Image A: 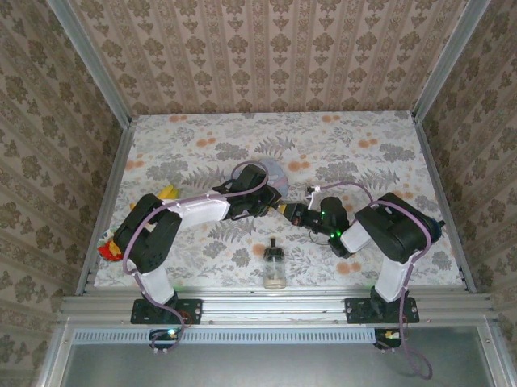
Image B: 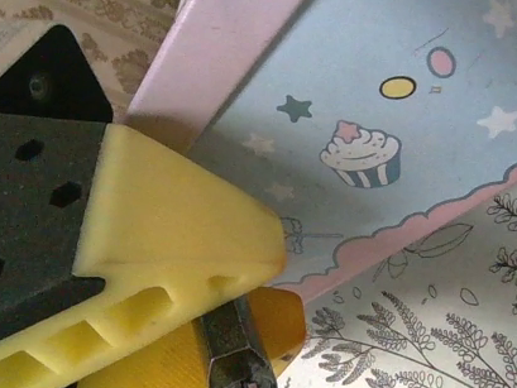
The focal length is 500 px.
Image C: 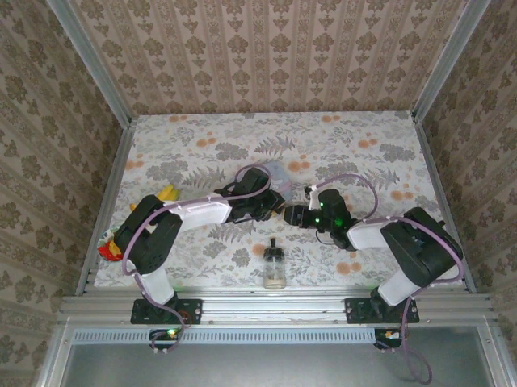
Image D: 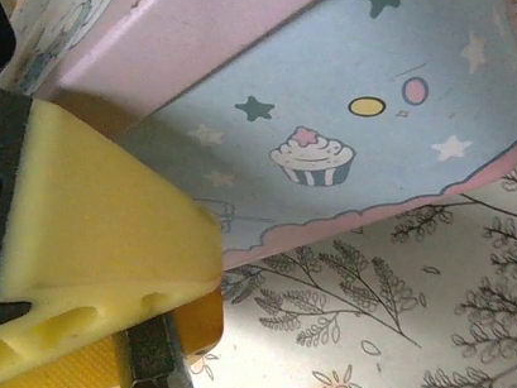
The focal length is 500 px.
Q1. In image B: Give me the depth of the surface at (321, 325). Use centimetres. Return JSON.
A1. {"result_cm": 18.5}

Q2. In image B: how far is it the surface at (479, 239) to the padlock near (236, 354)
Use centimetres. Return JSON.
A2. {"result_cm": 8.3}

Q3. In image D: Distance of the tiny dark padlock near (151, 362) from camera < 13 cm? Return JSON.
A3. {"result": true}

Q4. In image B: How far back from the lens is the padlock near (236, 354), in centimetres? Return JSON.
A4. {"result_cm": 8.8}

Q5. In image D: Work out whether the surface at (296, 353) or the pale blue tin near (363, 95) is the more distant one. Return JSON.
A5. {"result": "surface at (296, 353)"}

